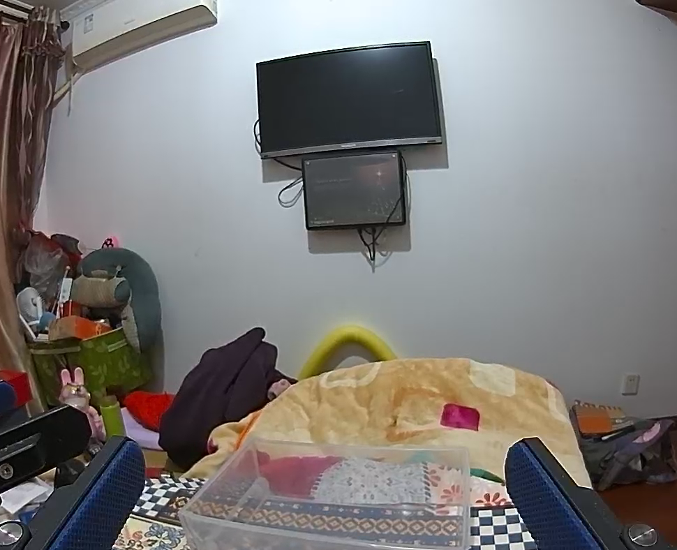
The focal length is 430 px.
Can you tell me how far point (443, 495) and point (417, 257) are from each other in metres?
1.34

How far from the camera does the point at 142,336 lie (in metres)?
1.75

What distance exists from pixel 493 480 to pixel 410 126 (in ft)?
4.49

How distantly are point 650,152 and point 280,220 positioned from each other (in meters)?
1.67

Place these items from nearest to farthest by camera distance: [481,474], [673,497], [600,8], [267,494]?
1. [267,494]
2. [481,474]
3. [673,497]
4. [600,8]

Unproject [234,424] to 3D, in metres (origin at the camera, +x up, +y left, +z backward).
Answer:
(-0.342, 0.241, -0.933)

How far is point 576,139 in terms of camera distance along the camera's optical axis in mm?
1534

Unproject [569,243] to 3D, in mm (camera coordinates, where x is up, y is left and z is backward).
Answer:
(148, -942, -1589)

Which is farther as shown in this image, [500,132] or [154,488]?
[500,132]

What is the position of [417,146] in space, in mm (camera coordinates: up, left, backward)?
(518, -315, -1668)

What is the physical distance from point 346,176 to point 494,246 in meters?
0.64

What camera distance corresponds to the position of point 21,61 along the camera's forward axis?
1650mm

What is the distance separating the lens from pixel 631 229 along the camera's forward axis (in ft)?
5.00

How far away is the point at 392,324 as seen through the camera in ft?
5.79

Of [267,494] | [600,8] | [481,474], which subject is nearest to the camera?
[267,494]

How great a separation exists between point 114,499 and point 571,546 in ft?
0.34

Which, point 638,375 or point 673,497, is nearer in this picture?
point 673,497

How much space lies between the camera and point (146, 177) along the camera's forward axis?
1.90 m

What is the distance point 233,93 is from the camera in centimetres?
178.3

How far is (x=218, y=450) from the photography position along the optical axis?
803mm

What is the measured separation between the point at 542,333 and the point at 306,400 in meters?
1.13

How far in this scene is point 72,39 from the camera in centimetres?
177.5
